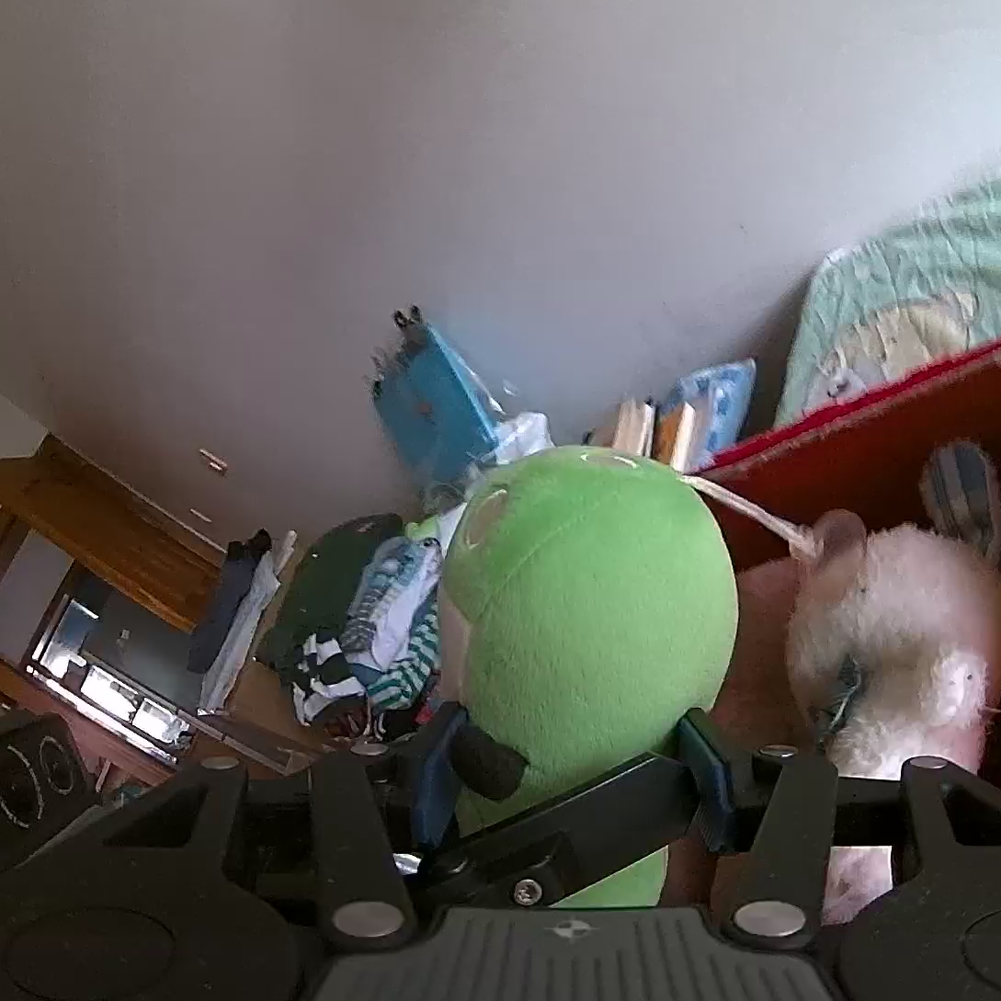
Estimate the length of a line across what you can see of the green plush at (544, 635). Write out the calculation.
True span ≈ 6.0 cm
Endpoints: (441, 648), (736, 612)
Span in the image = √((736 − 441)² + (648 − 612)²) = 297 px
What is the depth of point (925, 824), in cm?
6.9
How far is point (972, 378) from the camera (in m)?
0.190
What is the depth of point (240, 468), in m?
1.531
